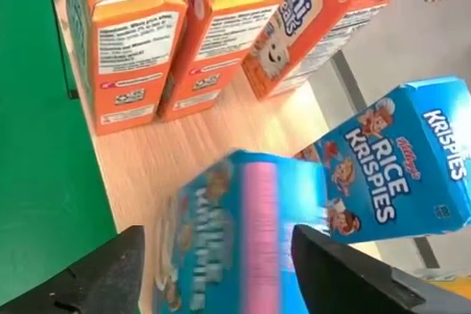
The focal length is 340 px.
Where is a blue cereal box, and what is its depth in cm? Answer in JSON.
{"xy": [418, 177], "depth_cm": 16.9}
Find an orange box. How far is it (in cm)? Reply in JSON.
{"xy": [125, 30], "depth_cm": 14.3}
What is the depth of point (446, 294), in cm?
6.6
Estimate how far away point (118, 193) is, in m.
0.235
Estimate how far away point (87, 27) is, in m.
0.145
